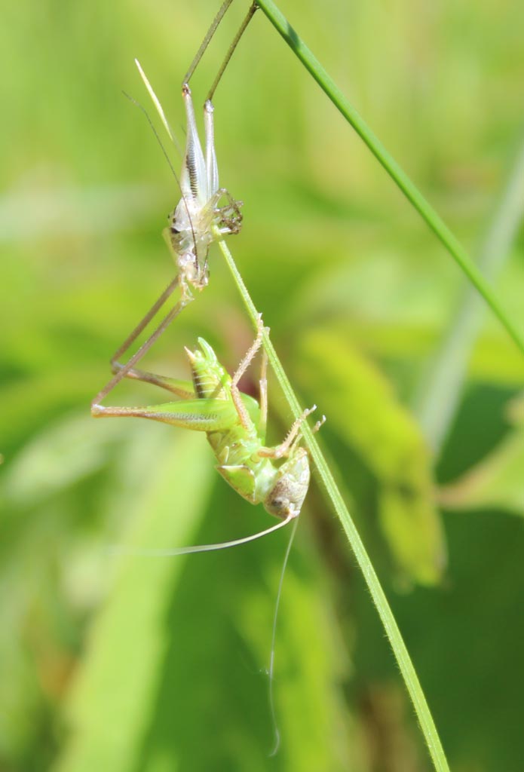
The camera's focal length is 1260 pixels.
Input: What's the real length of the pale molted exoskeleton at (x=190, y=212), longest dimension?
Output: around 2.6 cm
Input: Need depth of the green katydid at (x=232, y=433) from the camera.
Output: around 8.6 cm
